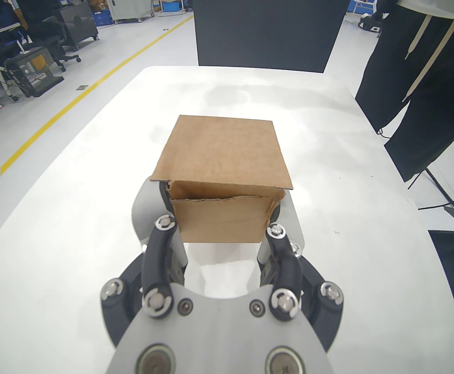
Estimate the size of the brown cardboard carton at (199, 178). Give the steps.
Actual span ≈ 8.2 cm
Opposite edges: (150, 177), (290, 181)
Span in pixels = sqrt((290 - 150)^2 + (181 - 177)^2) = 140 px
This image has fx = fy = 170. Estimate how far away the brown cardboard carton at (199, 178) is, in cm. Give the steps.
Depth = focal length * actual span / span in pixels = 170 * 8.2 / 140 = 10.0 cm
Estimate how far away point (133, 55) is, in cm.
255.4
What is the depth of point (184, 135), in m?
0.128
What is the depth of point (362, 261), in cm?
18.3
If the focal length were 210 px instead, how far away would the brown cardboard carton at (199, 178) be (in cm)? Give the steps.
Depth = focal length * actual span / span in pixels = 210 * 8.2 / 140 = 12.3 cm
